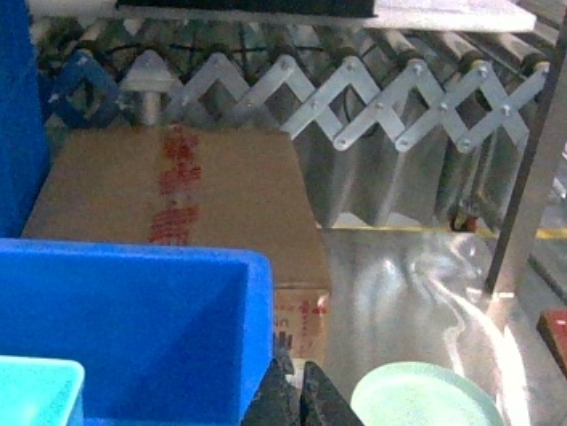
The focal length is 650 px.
What distance is the pale green plate near column 428, row 425 from the camera at in cm?
Measured from the camera, the pale green plate near column 428, row 425 is 79.3 centimetres away.
What distance is the spot at column 383, row 12 from the camera at in cm?
Measured from the camera, the spot at column 383, row 12 is 117.0 centimetres away.
What distance is the spot at column 440, row 396 from the camera at in cm?
Measured from the camera, the spot at column 440, row 396 is 83.3 centimetres away.
